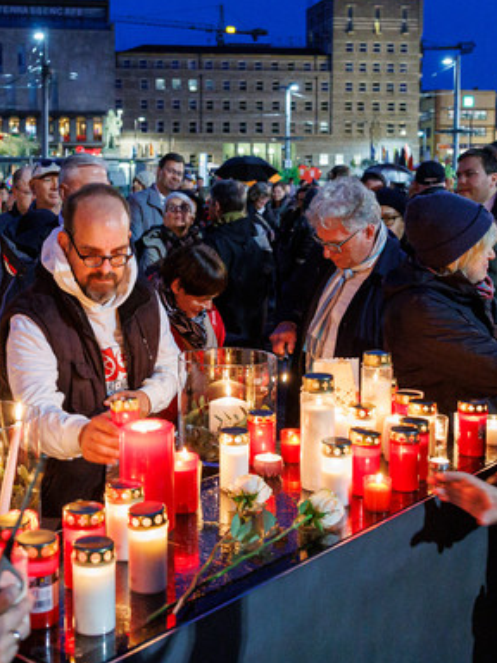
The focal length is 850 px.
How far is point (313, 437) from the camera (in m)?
2.859
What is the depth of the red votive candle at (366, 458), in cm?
278.1
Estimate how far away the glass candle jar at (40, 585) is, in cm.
195.6
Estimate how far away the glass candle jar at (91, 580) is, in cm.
192.9
